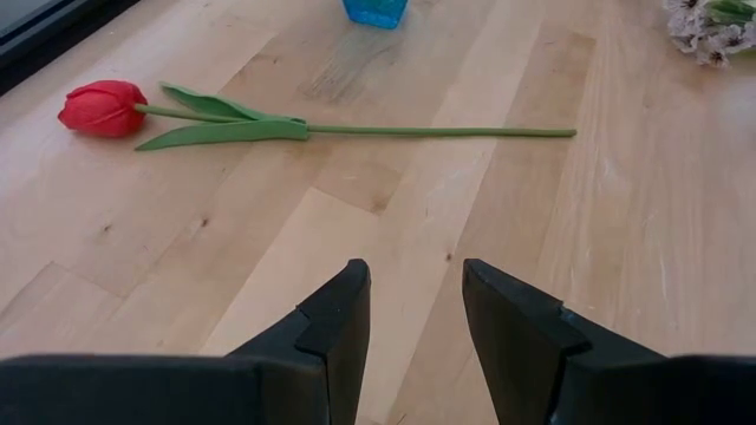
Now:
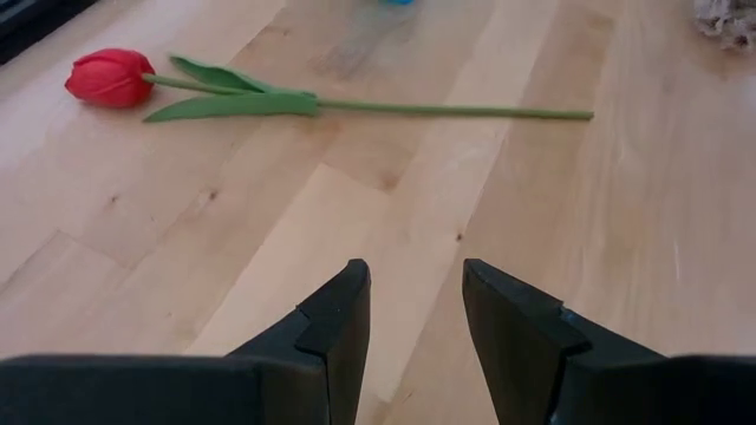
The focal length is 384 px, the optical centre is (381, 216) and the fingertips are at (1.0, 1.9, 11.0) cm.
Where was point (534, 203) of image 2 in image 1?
[521, 220]
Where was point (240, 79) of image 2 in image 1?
[231, 108]
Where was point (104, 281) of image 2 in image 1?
[96, 311]
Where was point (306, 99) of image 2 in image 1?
[296, 125]
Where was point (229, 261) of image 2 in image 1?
[221, 287]
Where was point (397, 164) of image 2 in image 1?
[386, 186]
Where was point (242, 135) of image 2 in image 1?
[233, 161]
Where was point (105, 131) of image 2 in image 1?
[97, 161]
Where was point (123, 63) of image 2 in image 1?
[116, 94]
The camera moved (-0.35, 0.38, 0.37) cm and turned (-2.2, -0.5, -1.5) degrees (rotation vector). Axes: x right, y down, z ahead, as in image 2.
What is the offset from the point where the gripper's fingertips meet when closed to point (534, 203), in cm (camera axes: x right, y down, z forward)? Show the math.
Match in image 1: (521, 220)
Lens distortion: small
Without the rotation = (521, 220) rotated by (2.2, 0.5, 1.5) degrees = (525, 209)
Parallax in x = 525 - 534 = -9 px, too small to triangulate
Estimated depth ≈ 22.8 cm
Right of the camera = (x - centre x) × depth / focal length = (534 - 381) × 22.8 / 384 = 9.1 cm
Down from the camera = (y - centre y) × depth / focal length = (203 - 216) × 22.8 / 384 = -0.8 cm
From the fingertips = (right, down, depth) - fingertips = (9.1, -0.8, 22.8) - (1.0, 1.9, 11.0) = (8.1, -2.7, 11.8) cm
Between the fingers? no
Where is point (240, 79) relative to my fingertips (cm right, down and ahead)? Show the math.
Match in image 1: (231, 108)
Lens distortion: small
Without the rotation = (231, 108) rotated by (2.2, 0.5, 1.5) degrees = (236, 88)
Parallax in y = 88 - 79 = 9 px, too small to triangulate
Estimated depth ≈ 23.5 cm
Right of the camera = (x - centre x) × depth / focal length = (240 - 381) × 23.5 / 384 = -8.6 cm
Down from the camera = (y - centre y) × depth / focal length = (79 - 216) × 23.5 / 384 = -8.4 cm
From the fingertips = (right, down, depth) - fingertips = (-8.6, -8.4, 23.5) - (1.0, 1.9, 11.0) = (-9.6, -10.3, 12.5) cm
Between the fingers? no
